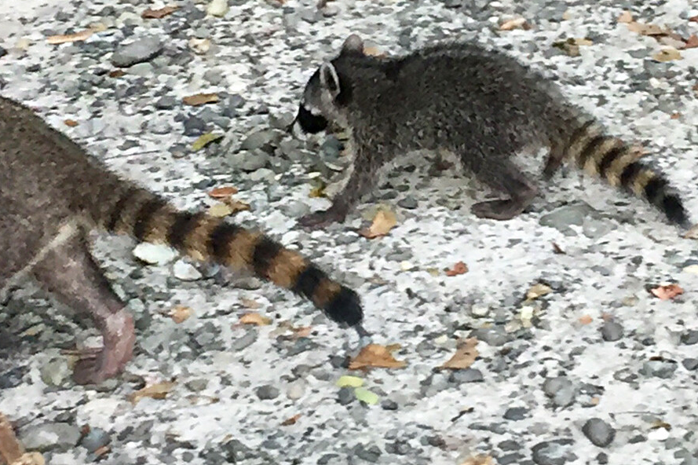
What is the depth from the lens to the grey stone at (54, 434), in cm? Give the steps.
Edge pixels: (20, 438), (81, 434)
Real size parallel to the image plane ~ 15.3 cm
Size in pixels = sqrt((81 - 20)**2 + (438 - 434)**2) = 61 px
Focal length ~ 1530 px
Distance from the camera = focal length * real size / size in pixels = 1530 * 15.3 / 61 = 383.8 cm
